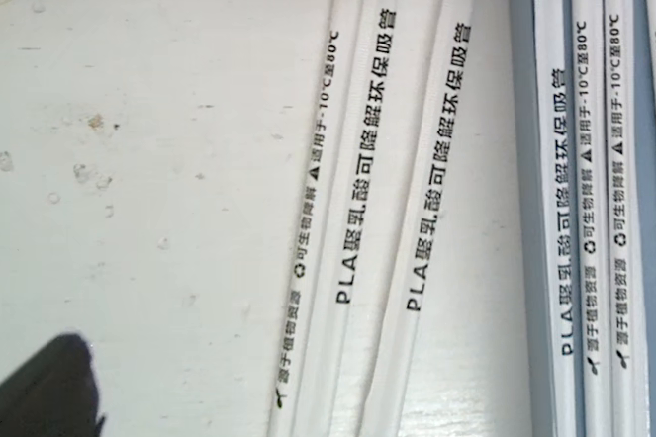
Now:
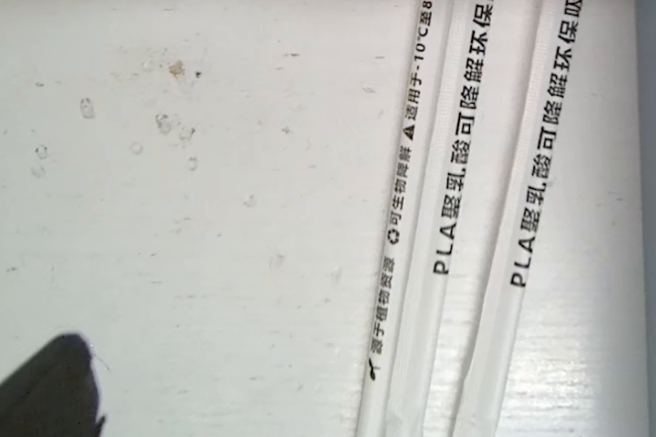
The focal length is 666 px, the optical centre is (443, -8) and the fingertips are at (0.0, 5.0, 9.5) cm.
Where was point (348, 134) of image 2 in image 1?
[258, 177]
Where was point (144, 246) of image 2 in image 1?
[59, 293]
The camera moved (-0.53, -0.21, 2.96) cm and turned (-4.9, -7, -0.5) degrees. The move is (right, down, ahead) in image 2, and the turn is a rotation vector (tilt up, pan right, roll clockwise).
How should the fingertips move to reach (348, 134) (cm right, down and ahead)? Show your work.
Match in image 1: (258, 177)
Lens distortion: small, but non-square pixels can throw off triangulation
Depth by eye ≈ 19.8 cm
Right of the camera ≈ -2.8 cm
Down from the camera ≈ 4.0 cm
From the fingertips = (right, down, depth) − fingertips = (-2.8, 4.0, 19.8) − (0.0, 5.0, 9.5) = (-2.8, -1.0, 10.3) cm
Between the fingers? no
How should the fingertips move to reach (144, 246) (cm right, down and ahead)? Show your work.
Match in image 1: (59, 293)
Lens distortion: small, but non-square pixels can throw off triangulation
Depth by eye ≈ 19.3 cm
Right of the camera ≈ -8.7 cm
Down from the camera ≈ 6.9 cm
From the fingertips = (right, down, depth) − fingertips = (-8.7, 6.9, 19.3) − (0.0, 5.0, 9.5) = (-8.7, 1.9, 9.8) cm
Between the fingers? no
